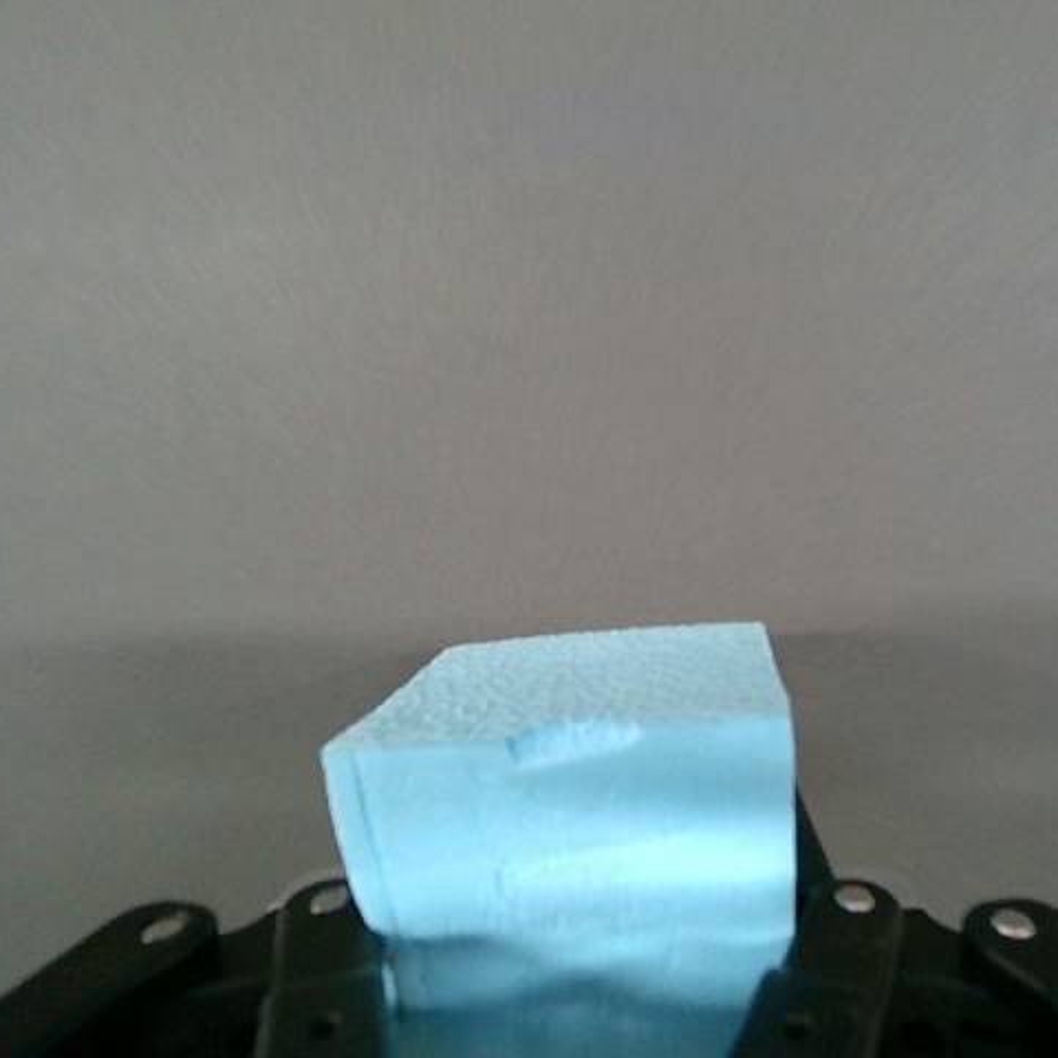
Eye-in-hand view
Input: From where this photo was taken, how far away is the small light sky-blue foam-like cube?
A. 11.4 centimetres B. 18.9 centimetres
Output: A. 11.4 centimetres
Input: Before I do anything, I need to know how wide the small light sky-blue foam-like cube is.
A. 2.1 centimetres B. 3.5 centimetres C. 1.2 centimetres D. 5.9 centimetres
Output: D. 5.9 centimetres
